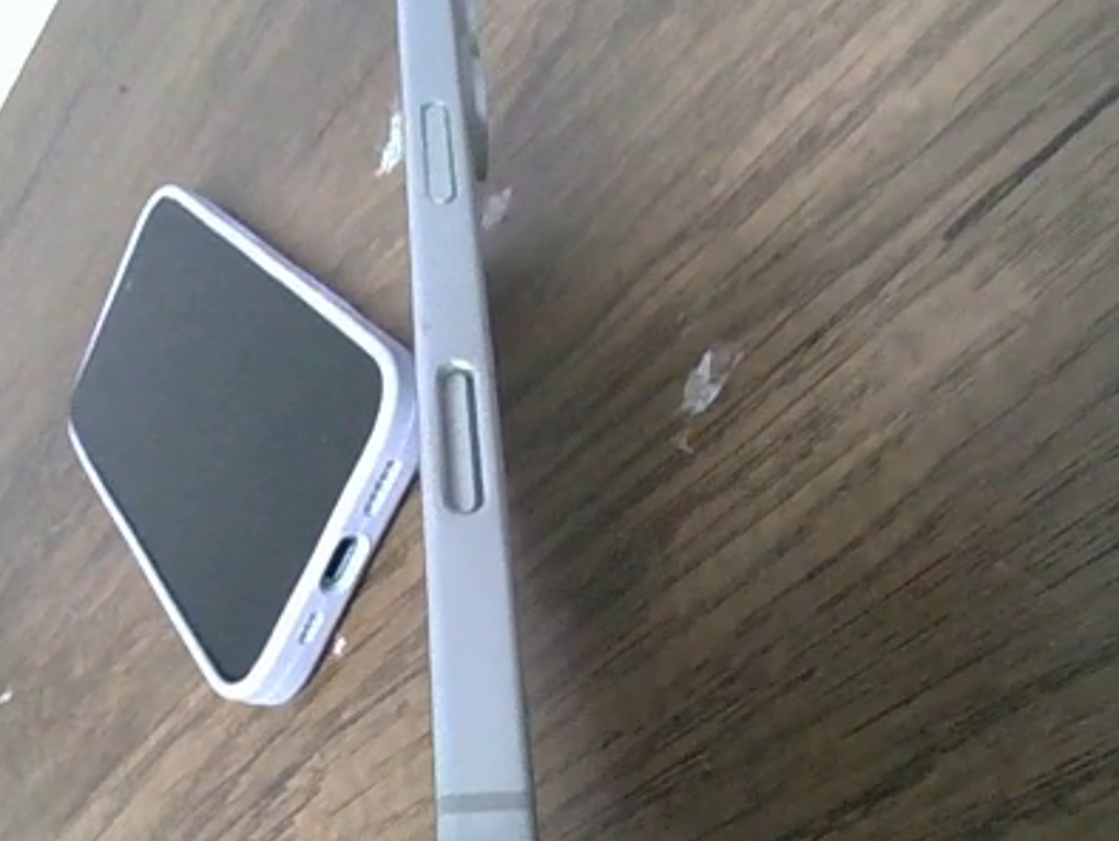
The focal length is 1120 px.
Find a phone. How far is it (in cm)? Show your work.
Position in the image: (239, 424)
Edges: (154, 585), (312, 280)
Apparent span = √((312 - 154)² + (585 - 280)²) = 343 px
True span ≈ 7.7 cm
Depth = focal length · true span / apparent span = 1120 · 7.7 / 343 = 25.1 cm
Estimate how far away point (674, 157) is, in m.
0.174
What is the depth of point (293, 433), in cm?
21.9
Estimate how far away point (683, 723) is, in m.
0.150
